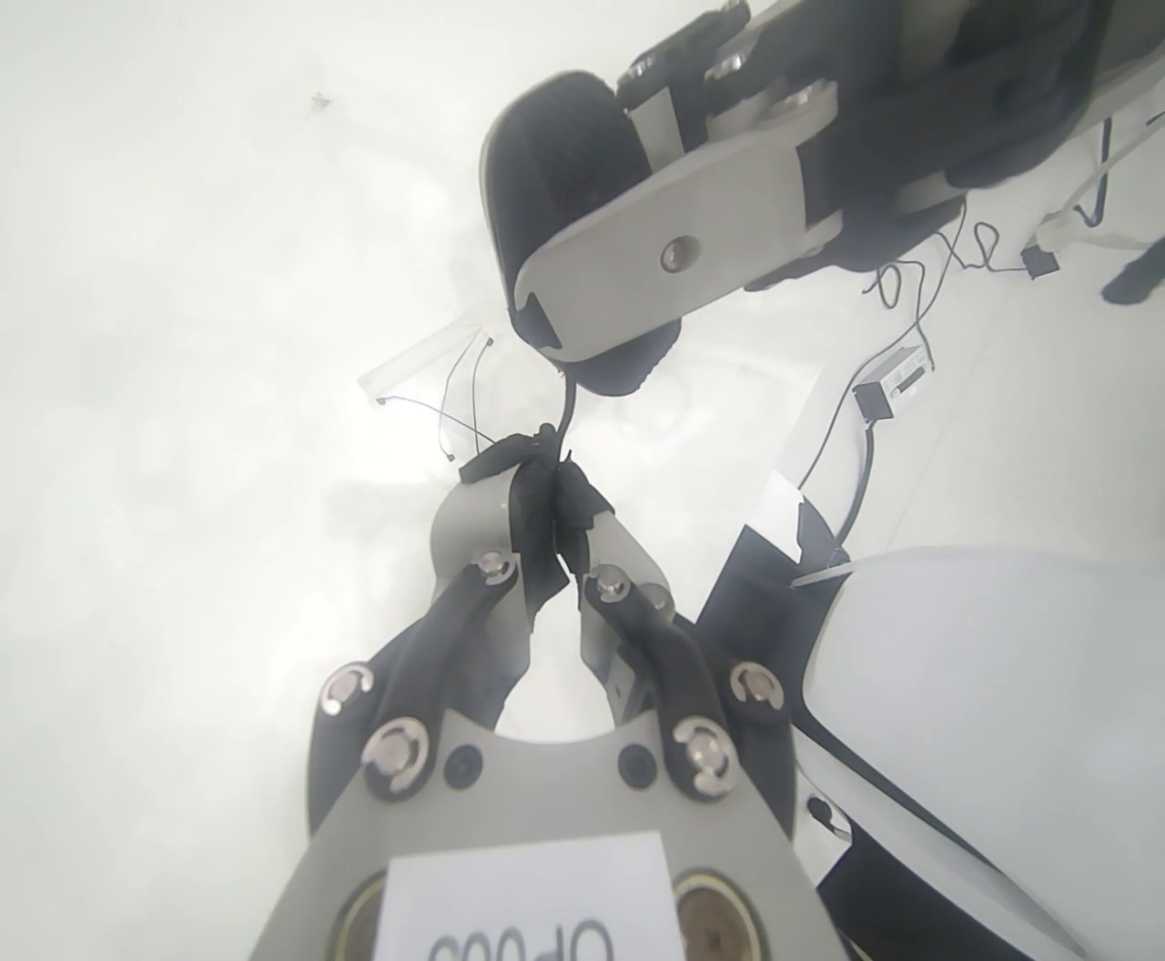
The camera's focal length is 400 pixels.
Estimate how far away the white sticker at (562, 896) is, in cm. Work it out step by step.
Physical size ≈ 3.3 cm
Endpoints: (384, 896), (672, 896)
Size in the image = 672 - 384 = 288 px
Distance from the camera = focal length * physical size / size in the image = 400 * 3.3 / 288 = 4.6 cm
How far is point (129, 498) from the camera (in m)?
0.217
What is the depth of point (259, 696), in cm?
23.4
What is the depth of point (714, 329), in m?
0.340
